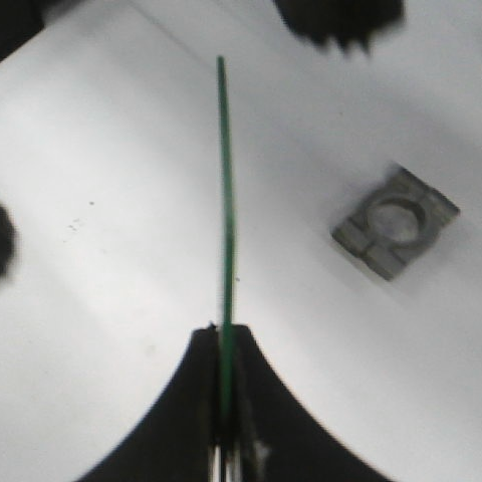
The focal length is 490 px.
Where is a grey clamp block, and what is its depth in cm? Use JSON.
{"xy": [398, 221], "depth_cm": 25.1}
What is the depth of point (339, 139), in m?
0.27
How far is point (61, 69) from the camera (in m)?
0.30
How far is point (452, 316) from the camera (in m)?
0.24
